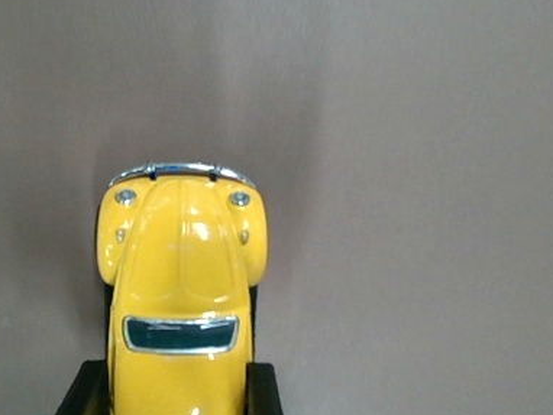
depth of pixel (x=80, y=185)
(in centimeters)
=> 16.3 centimeters
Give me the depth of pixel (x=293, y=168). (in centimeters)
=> 17.4 centimeters
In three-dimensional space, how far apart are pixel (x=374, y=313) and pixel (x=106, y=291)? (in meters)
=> 0.087 meters
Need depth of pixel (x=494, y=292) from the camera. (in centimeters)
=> 19.4 centimeters
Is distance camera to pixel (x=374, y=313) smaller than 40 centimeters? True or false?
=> true
